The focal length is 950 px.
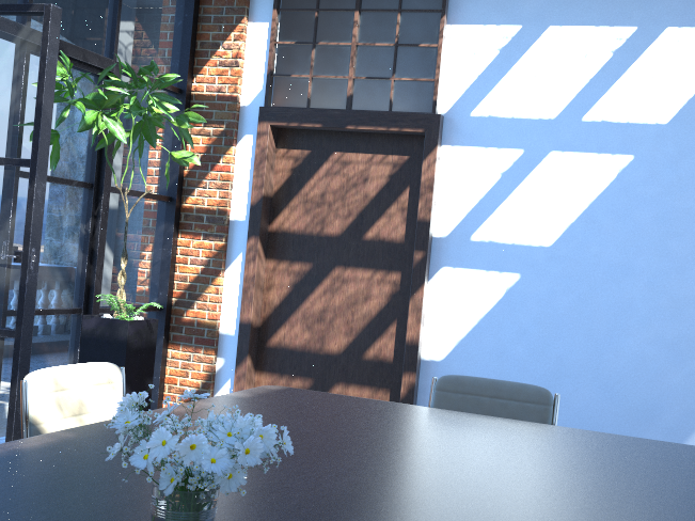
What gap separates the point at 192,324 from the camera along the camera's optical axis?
725cm

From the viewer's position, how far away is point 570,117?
6.33 metres

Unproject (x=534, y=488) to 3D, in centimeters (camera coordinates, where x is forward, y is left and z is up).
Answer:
(253, -50, -62)

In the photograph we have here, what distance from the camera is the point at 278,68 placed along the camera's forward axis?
23.2 ft

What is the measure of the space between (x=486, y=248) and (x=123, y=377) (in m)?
3.51

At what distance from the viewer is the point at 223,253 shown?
718cm

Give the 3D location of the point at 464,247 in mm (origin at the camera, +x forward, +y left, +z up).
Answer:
(6569, -820, 93)

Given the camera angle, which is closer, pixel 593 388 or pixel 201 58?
pixel 593 388

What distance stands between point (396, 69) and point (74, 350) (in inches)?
116

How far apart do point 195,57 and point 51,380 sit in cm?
459

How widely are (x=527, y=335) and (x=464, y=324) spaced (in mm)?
446

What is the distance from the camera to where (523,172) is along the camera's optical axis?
21.1 feet

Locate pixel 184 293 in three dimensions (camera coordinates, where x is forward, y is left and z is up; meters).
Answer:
(7.29, 1.24, -0.25)

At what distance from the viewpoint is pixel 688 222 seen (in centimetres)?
605

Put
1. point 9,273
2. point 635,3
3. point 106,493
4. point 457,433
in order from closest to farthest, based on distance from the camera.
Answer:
point 106,493 < point 457,433 < point 9,273 < point 635,3

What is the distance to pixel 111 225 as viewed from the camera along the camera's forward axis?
6642mm

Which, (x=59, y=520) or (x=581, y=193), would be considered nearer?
(x=59, y=520)

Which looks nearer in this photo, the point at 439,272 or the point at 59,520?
the point at 59,520

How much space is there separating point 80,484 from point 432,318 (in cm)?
461

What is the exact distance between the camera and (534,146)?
21.1 ft

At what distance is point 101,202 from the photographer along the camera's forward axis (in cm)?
639

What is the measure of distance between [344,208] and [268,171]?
64 centimetres

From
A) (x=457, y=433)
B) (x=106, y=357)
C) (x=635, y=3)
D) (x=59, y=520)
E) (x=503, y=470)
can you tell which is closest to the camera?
(x=59, y=520)
